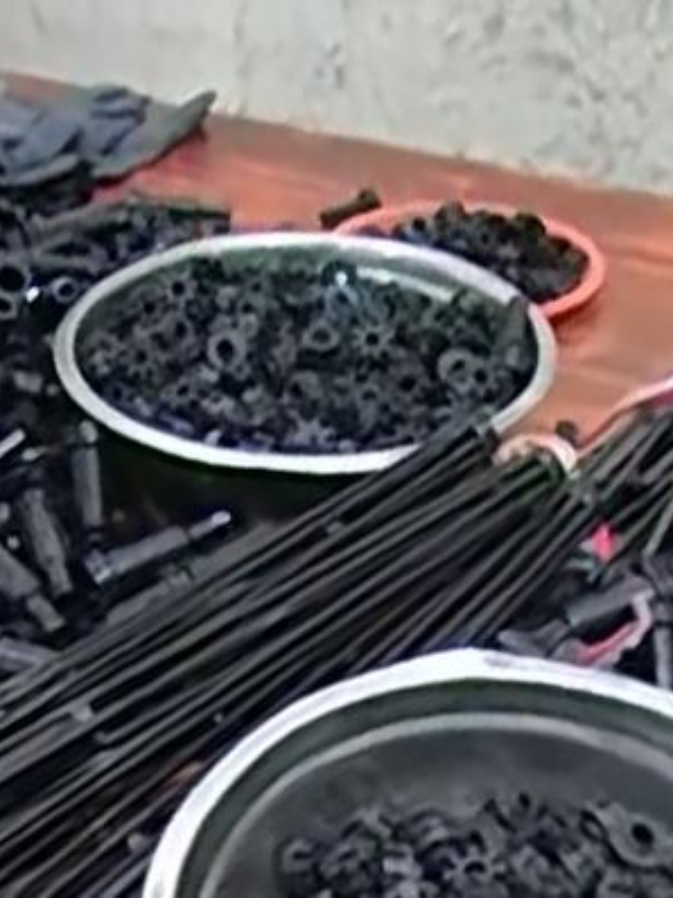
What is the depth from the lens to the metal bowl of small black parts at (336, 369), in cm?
75.6
